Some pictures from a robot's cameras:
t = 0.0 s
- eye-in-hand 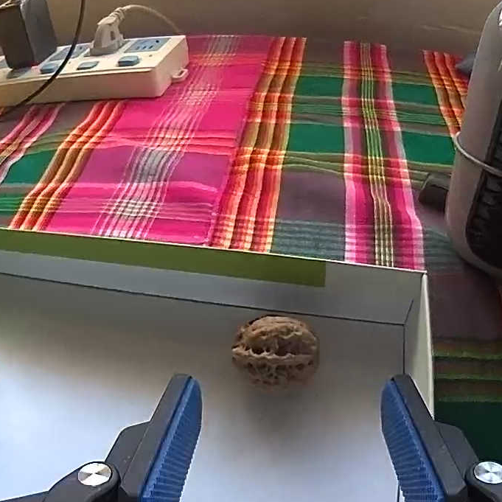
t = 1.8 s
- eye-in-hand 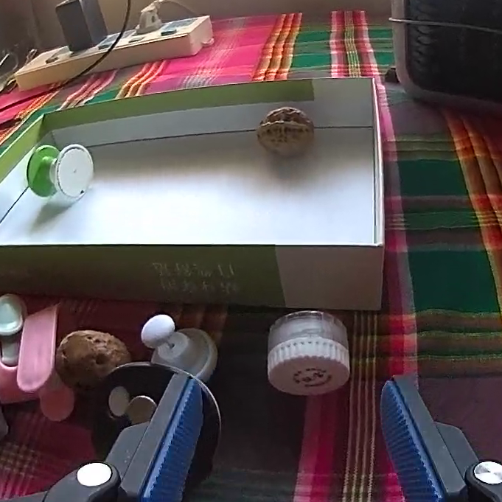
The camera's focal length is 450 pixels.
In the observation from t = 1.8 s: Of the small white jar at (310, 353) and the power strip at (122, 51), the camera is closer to the small white jar.
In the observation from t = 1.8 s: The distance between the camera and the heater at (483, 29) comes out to 224 mm.
